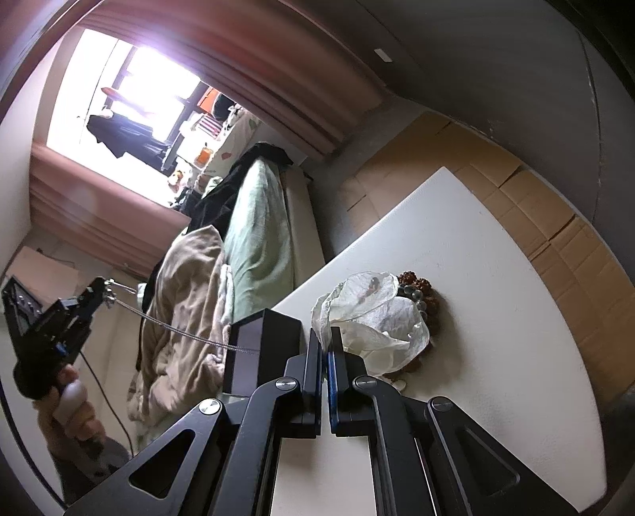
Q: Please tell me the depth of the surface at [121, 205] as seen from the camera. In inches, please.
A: Approx. 55.2 in
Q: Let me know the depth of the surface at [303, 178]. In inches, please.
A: Approx. 55.6 in
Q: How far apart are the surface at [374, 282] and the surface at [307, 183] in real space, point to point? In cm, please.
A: Approx. 153.1 cm
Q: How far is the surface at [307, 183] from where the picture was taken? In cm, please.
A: Approx. 154.3 cm
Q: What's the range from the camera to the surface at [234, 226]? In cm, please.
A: Approx. 86.1 cm
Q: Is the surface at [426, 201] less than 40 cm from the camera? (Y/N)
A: Y
